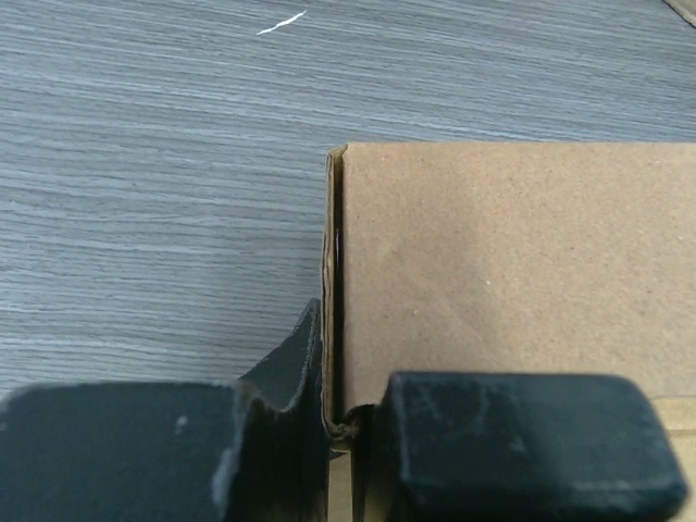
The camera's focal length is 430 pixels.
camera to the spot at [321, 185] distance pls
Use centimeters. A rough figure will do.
17 cm
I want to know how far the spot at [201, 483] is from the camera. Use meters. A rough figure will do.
0.03 m
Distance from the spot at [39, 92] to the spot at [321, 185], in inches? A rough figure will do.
5 in
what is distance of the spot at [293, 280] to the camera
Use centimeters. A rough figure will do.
16 cm
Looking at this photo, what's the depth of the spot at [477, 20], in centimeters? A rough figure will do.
21 cm
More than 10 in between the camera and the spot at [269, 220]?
no
